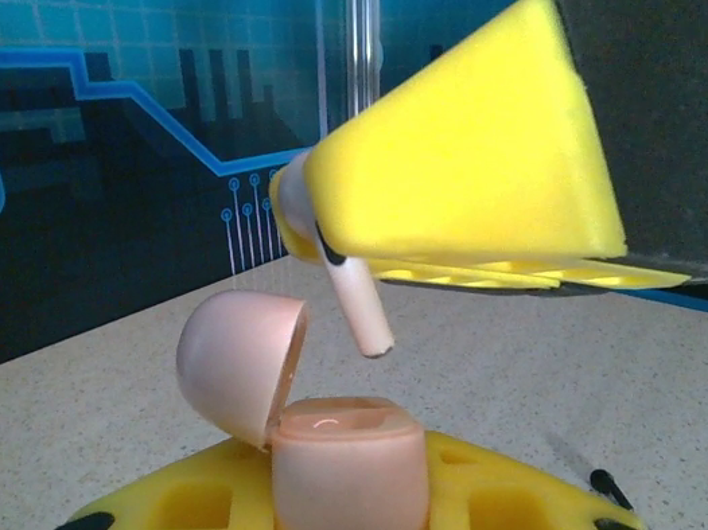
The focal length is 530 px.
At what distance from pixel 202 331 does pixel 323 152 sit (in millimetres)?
28

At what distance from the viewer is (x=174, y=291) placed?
663 mm

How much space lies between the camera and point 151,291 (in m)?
0.64

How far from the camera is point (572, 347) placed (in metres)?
0.52

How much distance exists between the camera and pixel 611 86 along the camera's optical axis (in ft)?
0.21

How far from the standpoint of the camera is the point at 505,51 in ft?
0.20

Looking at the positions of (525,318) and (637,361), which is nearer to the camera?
(637,361)

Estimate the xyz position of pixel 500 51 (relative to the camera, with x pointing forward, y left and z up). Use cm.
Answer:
(6.2, -1.7, 2.5)

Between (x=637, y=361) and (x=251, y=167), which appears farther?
(x=251, y=167)

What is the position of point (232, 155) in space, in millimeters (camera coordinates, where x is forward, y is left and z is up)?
(698, 163, 147)

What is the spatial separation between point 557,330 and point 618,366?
7.9cm

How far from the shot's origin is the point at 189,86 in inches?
24.79

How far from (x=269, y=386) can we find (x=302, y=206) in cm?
2.7

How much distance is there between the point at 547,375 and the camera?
477 millimetres

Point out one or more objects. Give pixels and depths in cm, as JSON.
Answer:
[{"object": "pale pink charging case", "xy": [347, 484], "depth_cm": 5.7}, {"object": "pale pink earbud", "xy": [342, 276], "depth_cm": 7.3}]

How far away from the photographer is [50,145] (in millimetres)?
520

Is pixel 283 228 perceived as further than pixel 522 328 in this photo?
No
